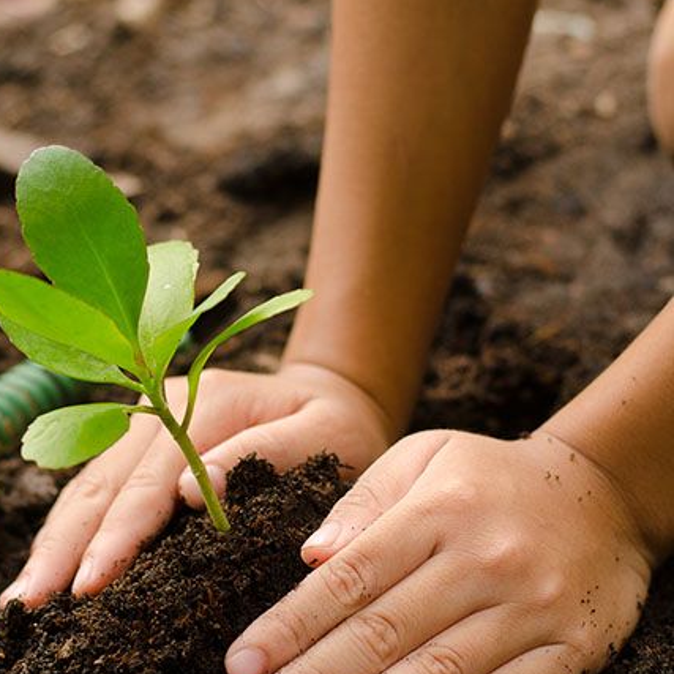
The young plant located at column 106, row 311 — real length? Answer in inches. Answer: Approx. 4.3in.
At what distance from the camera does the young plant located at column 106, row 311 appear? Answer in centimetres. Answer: Approx. 48.3cm.
